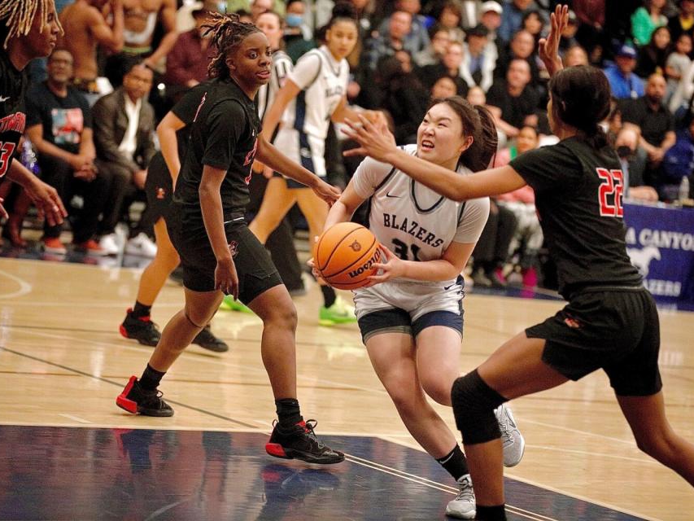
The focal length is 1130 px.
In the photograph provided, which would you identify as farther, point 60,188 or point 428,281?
point 60,188

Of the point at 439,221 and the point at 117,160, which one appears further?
the point at 117,160

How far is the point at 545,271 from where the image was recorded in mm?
14616

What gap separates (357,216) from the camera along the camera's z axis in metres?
7.67

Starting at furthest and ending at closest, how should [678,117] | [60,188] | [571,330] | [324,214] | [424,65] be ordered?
1. [678,117]
2. [424,65]
3. [60,188]
4. [324,214]
5. [571,330]

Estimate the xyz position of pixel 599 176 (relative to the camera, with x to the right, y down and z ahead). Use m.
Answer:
(0.91, -0.30, 4.10)

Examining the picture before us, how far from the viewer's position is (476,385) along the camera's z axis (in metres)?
4.11

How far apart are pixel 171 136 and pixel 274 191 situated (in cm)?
239

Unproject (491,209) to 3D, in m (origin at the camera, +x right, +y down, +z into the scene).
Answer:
(1.69, -0.59, 13.25)

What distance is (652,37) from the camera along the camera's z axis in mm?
18966

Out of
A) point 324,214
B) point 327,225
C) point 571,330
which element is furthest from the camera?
point 324,214

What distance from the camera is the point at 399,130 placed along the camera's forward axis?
13916mm

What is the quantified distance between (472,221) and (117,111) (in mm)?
8396

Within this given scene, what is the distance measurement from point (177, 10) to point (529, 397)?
9.66 m

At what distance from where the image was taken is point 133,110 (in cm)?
1276

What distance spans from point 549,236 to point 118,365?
365 centimetres

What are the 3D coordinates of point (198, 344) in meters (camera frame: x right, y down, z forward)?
(-1.04, 0.59, 7.92)

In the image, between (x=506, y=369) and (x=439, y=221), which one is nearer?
(x=506, y=369)

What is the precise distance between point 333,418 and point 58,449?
72.9 inches

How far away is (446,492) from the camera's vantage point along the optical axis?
16.1ft

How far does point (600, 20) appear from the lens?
732 inches

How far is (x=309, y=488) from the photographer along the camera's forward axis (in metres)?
4.72

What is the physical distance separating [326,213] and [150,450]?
462 centimetres
